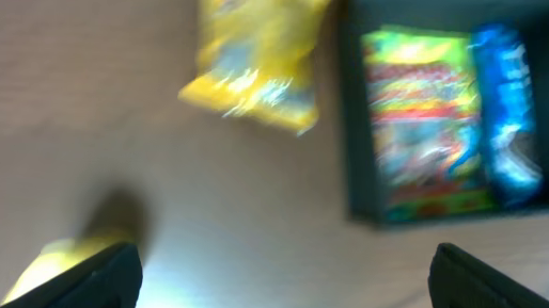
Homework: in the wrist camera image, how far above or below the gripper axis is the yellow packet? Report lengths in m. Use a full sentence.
In the wrist view, the vertical jog that puts the tool tip in line with the yellow packet is 0.047 m up.
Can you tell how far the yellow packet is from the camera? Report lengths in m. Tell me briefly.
The yellow packet is at a depth of 0.309 m.
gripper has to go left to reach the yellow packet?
Yep
